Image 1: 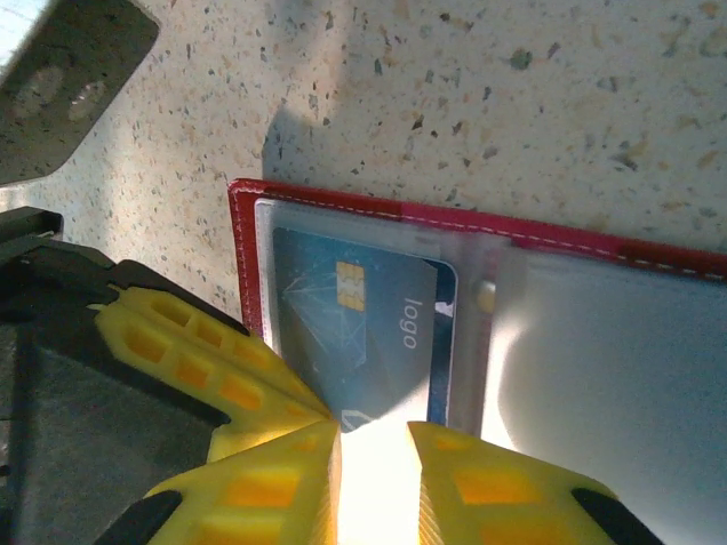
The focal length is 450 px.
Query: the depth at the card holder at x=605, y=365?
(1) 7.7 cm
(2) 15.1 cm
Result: 1
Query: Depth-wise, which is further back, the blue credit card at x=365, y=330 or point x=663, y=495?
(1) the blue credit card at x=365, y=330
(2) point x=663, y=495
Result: 1
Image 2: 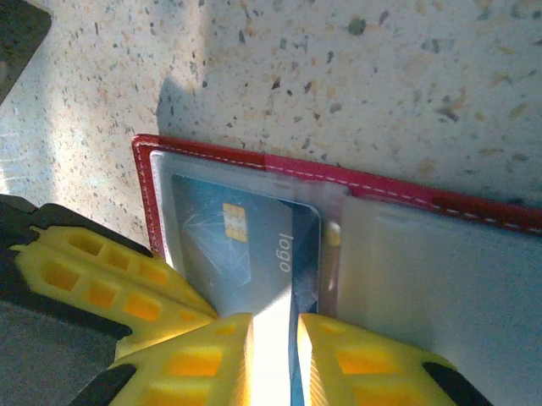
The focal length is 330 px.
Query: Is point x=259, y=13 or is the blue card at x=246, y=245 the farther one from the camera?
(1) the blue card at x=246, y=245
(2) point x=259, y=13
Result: 1
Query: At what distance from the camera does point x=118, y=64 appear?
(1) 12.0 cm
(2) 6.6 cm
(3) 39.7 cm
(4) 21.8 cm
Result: 1
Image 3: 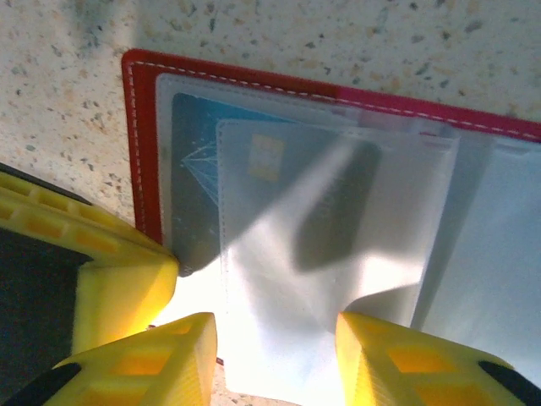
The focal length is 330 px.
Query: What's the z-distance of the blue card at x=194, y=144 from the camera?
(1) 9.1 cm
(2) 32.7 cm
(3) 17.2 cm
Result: 1
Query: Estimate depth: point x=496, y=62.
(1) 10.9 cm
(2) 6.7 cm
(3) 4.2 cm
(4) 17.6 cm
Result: 2
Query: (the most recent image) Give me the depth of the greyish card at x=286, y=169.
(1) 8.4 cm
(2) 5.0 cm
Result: 1
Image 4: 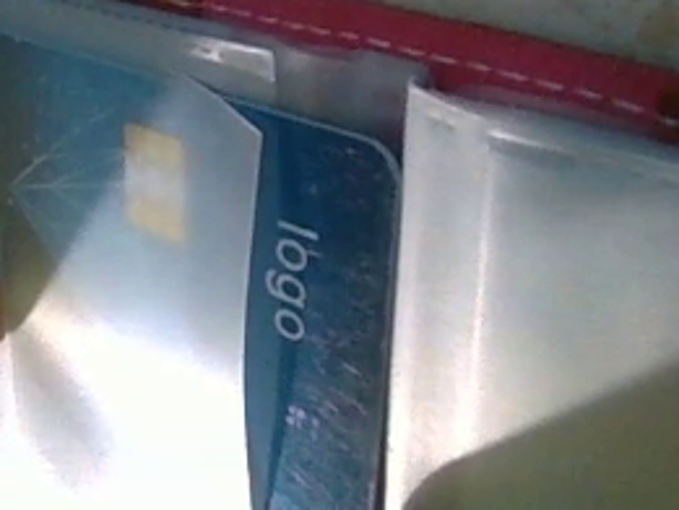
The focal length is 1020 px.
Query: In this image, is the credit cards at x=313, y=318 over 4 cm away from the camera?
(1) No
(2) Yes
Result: 2
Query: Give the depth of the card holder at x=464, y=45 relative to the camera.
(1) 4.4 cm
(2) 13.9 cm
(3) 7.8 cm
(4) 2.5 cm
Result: 3
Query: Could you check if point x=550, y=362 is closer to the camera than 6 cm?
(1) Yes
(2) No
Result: 2
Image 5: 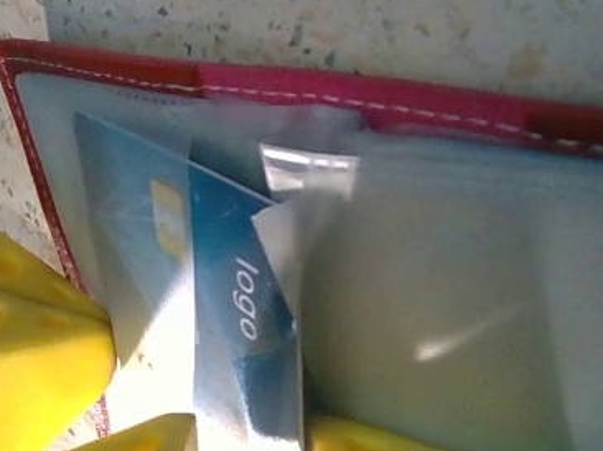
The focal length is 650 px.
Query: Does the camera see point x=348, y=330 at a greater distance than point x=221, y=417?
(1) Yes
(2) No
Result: 2
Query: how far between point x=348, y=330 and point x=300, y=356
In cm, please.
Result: 1.0 cm
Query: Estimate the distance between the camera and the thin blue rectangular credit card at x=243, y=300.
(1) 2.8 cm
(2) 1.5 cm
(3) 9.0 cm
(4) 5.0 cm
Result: 3
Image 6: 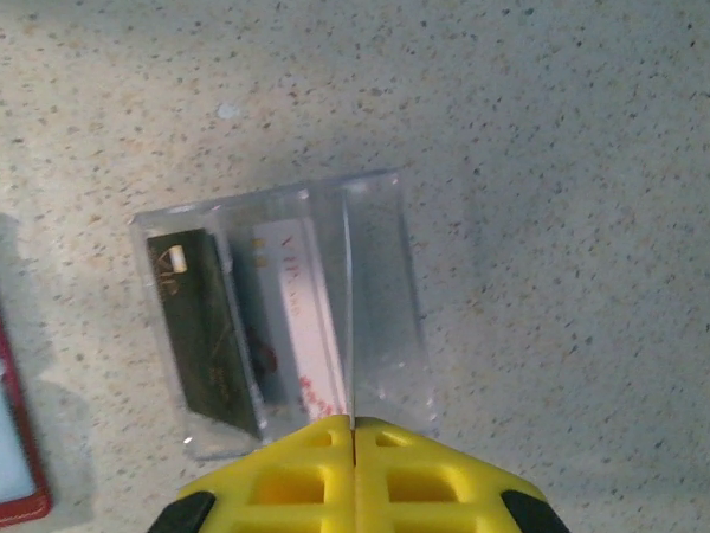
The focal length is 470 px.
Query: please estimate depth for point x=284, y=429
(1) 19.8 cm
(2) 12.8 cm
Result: 1
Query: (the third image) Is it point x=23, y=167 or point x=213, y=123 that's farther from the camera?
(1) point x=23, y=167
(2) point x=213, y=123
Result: 1
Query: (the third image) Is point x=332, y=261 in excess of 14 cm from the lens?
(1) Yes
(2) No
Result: 2
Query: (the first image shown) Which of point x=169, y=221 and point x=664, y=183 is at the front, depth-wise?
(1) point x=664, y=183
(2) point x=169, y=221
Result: 1
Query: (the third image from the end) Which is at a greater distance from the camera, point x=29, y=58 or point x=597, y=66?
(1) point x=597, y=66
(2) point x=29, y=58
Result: 2
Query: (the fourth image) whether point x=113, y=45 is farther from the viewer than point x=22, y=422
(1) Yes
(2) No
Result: 2
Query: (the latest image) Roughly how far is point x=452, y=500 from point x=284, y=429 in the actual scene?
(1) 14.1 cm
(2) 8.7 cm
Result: 1
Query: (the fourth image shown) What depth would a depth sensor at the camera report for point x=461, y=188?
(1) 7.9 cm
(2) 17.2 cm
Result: 1
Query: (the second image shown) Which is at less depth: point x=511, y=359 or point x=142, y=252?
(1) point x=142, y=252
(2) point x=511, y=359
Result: 2
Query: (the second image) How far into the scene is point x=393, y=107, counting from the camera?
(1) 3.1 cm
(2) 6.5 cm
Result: 2
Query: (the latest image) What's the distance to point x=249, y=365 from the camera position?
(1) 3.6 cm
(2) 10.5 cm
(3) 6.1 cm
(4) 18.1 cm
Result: 4
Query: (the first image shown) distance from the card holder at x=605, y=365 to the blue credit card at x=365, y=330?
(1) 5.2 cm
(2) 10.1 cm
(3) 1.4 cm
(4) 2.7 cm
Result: 1
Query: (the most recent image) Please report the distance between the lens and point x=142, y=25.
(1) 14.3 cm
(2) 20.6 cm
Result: 2
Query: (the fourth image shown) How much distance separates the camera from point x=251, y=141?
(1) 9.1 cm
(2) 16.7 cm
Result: 1
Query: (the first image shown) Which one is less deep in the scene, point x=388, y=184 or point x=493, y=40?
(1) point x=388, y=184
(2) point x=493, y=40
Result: 2
